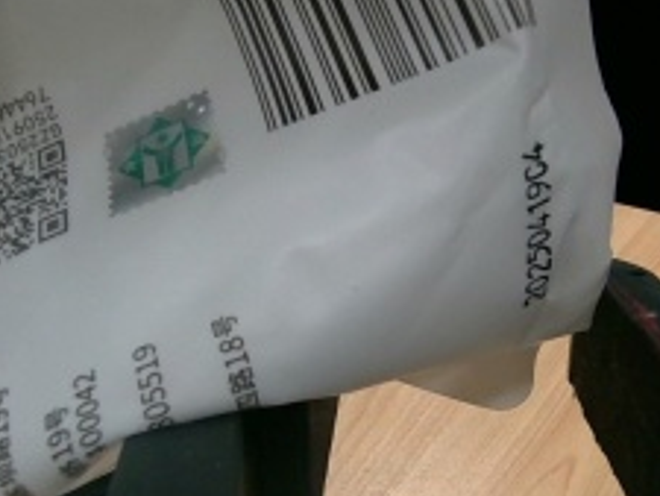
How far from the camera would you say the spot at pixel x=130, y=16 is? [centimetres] 6.4 centimetres from the camera.
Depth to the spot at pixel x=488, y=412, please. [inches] It's 10.1 inches away.
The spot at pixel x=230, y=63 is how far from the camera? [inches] 2.5 inches from the camera.
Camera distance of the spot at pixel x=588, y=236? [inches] 2.6 inches, roughly.
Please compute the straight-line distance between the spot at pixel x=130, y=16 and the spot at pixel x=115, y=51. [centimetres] Roughly 0.4 centimetres in a straight line.
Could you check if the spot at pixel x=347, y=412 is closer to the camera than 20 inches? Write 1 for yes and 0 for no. 1
